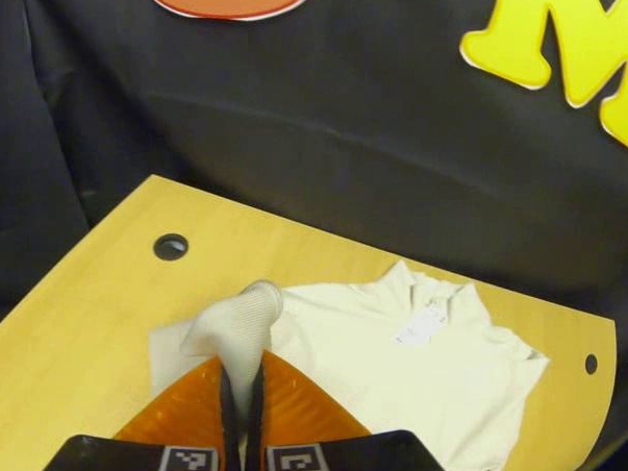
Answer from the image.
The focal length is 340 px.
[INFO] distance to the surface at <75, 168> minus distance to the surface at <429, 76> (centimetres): 30
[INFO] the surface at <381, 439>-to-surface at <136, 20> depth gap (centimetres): 25
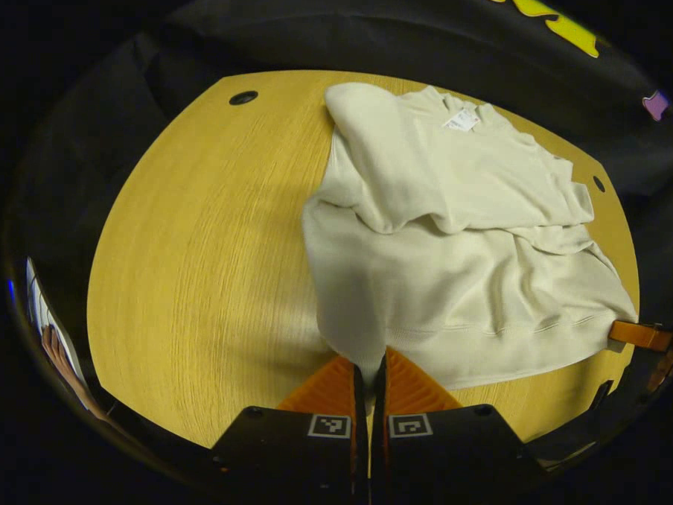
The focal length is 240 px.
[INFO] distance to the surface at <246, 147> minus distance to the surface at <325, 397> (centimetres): 14
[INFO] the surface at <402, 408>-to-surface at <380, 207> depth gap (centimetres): 10
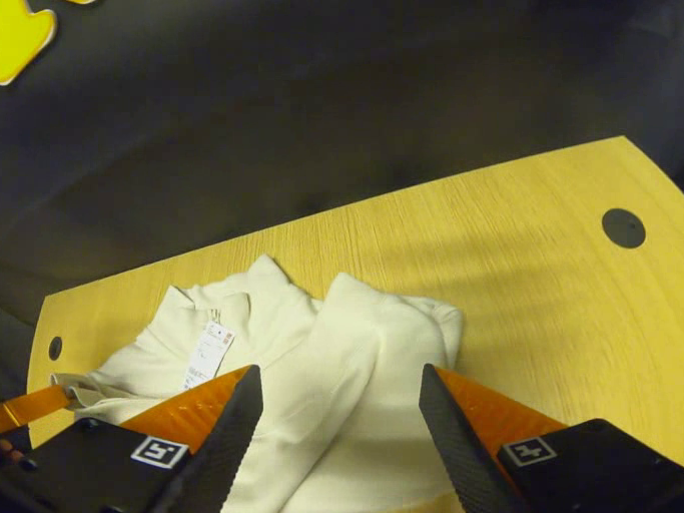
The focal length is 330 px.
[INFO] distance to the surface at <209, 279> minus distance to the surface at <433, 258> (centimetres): 7
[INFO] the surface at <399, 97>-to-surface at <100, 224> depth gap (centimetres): 8
